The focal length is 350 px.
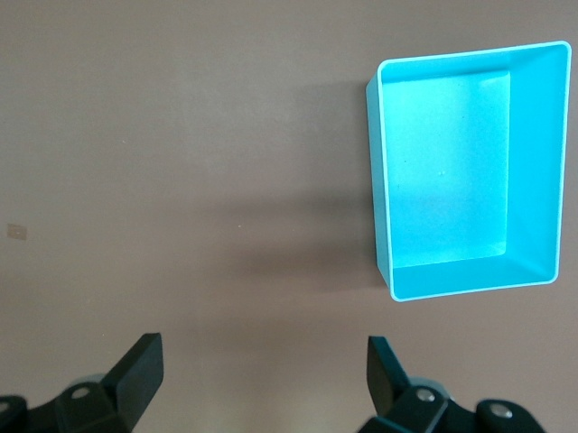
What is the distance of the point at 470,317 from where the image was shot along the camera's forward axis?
23.98 inches

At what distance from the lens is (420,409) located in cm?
9.8

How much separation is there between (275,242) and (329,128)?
7.86 inches

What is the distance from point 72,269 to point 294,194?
0.38 meters

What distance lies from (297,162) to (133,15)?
0.32 m

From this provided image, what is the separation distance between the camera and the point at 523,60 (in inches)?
19.46

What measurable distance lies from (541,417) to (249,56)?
0.82m

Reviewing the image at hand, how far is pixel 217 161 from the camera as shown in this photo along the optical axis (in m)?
0.54

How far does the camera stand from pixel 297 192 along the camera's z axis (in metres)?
0.56

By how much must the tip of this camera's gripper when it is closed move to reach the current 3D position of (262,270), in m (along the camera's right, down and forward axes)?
(-0.037, 0.027, 0.415)

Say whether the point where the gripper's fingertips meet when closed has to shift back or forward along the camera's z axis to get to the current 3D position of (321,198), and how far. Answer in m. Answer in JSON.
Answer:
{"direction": "forward", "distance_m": 0.396}

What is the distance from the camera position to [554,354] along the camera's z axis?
0.63m

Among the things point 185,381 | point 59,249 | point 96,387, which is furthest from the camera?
point 185,381

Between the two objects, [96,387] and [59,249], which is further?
[59,249]

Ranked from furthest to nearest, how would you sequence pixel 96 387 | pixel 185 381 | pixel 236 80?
pixel 185 381 → pixel 236 80 → pixel 96 387

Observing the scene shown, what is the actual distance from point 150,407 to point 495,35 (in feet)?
2.75

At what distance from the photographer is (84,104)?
20.47 inches

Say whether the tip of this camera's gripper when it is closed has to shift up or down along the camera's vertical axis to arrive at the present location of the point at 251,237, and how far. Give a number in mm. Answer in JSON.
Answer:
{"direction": "up", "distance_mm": 28}

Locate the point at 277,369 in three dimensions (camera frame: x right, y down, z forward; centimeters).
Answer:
(-2.4, 26.8, 61.5)

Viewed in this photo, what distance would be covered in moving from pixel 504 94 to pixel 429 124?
125 millimetres

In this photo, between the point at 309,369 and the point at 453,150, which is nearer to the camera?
the point at 453,150

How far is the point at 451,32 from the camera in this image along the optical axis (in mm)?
520

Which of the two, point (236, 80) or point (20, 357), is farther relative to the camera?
point (20, 357)

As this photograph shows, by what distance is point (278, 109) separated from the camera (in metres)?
0.53

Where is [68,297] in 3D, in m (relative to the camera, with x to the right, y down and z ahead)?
(-0.371, 0.132, 0.575)

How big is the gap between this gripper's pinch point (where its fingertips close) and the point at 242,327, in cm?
45.8

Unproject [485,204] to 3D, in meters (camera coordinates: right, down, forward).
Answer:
(0.318, -0.022, 0.569)
